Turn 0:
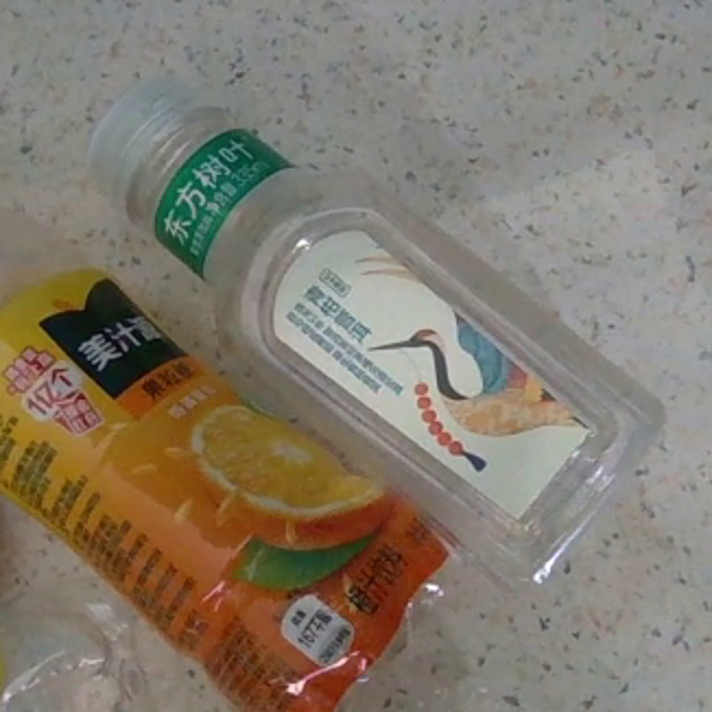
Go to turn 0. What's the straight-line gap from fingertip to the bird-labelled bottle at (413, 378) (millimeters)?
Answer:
102 mm.
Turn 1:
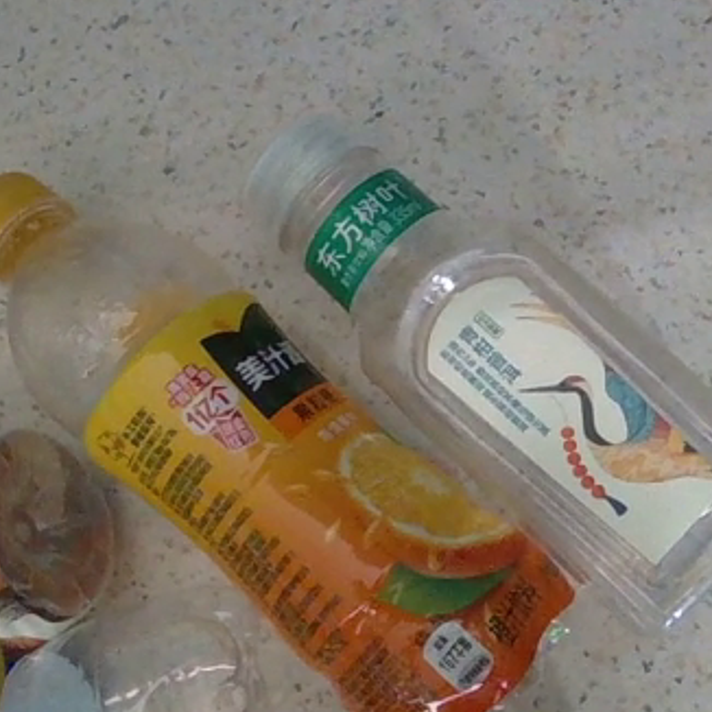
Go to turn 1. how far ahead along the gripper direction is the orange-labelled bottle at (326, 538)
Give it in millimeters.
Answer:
91 mm.
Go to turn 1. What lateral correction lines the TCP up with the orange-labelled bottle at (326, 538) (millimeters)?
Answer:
21 mm left.
